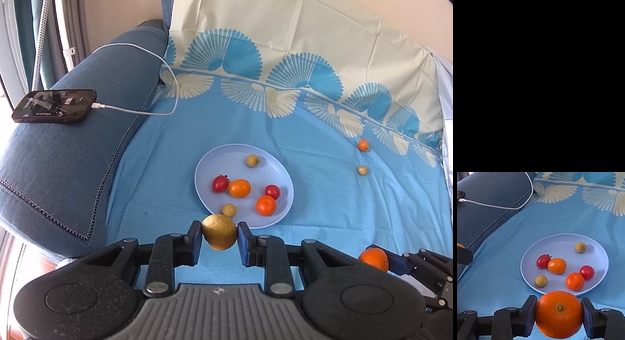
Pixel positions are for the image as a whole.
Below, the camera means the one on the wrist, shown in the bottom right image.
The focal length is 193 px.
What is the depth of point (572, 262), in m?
0.439
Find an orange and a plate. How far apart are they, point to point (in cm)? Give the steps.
Orange: at (558, 314), depth: about 11.4 cm
Plate: at (594, 250), depth: about 44.9 cm
Gap in the image plane: about 9.7 cm
Depth gap = 44.9 - 11.4 = 33.5 cm
Total distance = sqrt(gap in the image plane^2 + depth gap^2) = sqrt(9.7^2 + 33.5^2) = 34.9 cm
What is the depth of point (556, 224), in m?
0.559
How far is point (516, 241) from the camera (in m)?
0.519
